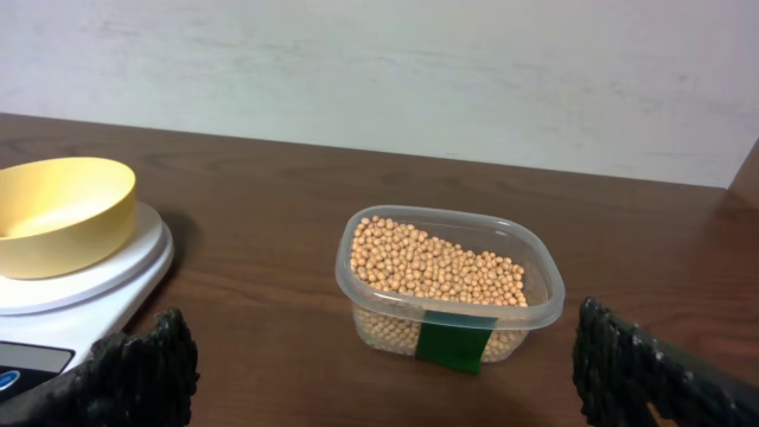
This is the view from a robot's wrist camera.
Would shoving the pale yellow bowl at (x=67, y=196) leftward bring it closer to the middle of the picture? no
With x growing to the right, is centre_x minus the pale yellow bowl at (x=67, y=196)'s x less than zero? no
If the gripper is at the image centre, which way, right or left, must it move in the image to get away from the scale at (x=69, y=308)? right
If a grasp were aimed at the exact centre of this view, on which side of the scale at (x=69, y=308) would the gripper close, left or right? right
Would a small move of the gripper to the camera's left take it farther from the green tape strip? yes
